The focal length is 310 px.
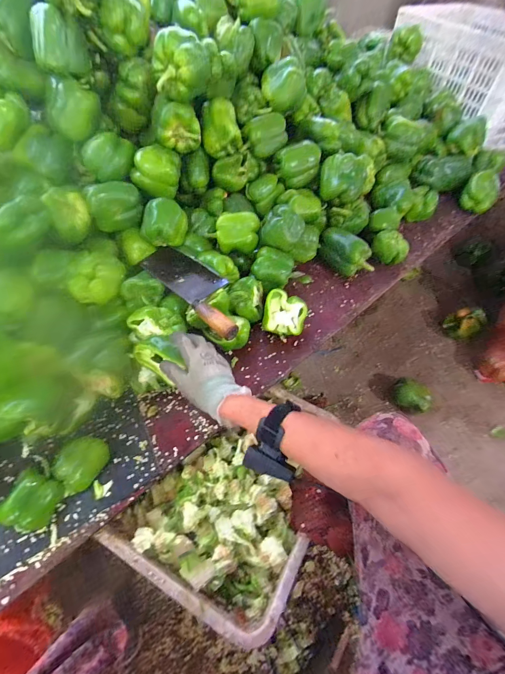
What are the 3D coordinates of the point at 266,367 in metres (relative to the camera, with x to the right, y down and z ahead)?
(0.029, 0.061, 0.617)

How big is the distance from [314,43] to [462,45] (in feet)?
1.90

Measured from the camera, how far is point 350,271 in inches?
28.51

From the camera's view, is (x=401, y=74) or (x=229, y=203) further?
(x=401, y=74)

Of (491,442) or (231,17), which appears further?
(491,442)

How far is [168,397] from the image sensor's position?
0.59 metres

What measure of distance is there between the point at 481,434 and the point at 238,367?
716 millimetres

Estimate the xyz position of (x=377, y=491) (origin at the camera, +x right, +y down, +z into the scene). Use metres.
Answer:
(0.130, 0.159, 0.318)

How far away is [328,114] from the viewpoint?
78.4 cm

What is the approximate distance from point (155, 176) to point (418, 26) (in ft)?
3.92

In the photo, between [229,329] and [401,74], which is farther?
[401,74]

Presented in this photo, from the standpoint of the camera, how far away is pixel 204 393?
442mm

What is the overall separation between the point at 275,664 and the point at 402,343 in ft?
2.79

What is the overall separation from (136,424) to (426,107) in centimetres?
129.1

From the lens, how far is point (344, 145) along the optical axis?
0.80 metres

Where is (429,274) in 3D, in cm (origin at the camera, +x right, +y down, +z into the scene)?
(71.6, -25.1, 124.2)

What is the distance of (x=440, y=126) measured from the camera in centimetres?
101.0

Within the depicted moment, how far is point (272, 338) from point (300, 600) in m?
0.55

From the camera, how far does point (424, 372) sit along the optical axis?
956 millimetres

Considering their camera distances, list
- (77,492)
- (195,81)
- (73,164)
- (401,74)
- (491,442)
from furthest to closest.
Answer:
(401,74) > (491,442) > (73,164) > (195,81) > (77,492)

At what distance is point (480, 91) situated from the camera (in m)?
1.03

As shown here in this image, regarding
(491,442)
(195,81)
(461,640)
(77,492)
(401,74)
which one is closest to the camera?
(461,640)

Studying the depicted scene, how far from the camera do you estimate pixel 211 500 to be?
527 mm
